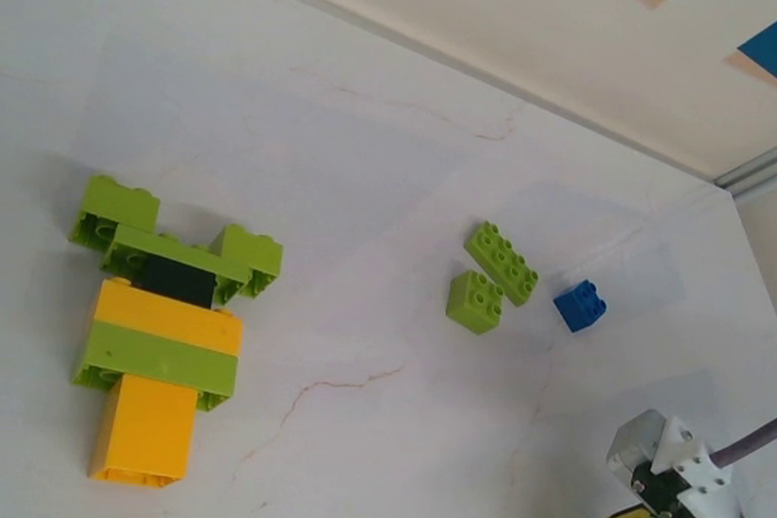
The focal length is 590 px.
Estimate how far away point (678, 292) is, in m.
0.605
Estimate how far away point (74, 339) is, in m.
0.261
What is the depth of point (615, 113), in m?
0.664
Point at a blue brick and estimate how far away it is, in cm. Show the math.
Position in the image: (580, 306)
Edge pixels: (570, 287), (592, 324)
Size in the image = sqrt((592 - 570)^2 + (324 - 287)^2) = 43 px
True size ≈ 3.4 cm
Distance from the camera = focal length * true size / size in the image = 590 * 3.4 / 43 = 46.7 cm
